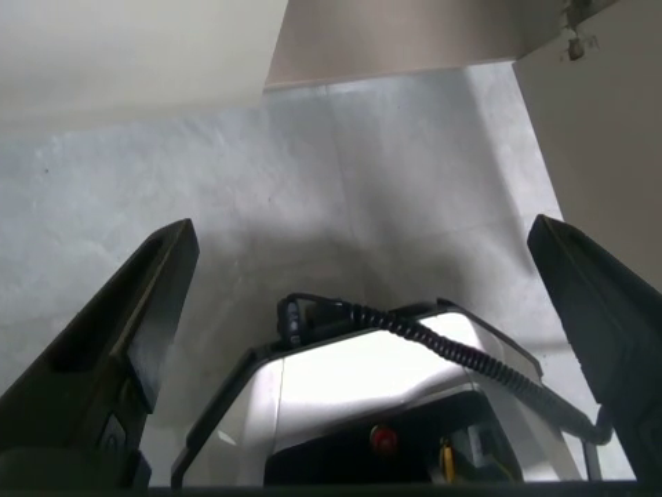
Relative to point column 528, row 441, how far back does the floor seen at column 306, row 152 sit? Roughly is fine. 21 cm.
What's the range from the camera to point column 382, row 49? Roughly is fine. 56 cm.
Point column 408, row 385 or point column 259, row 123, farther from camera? Point column 259, row 123.
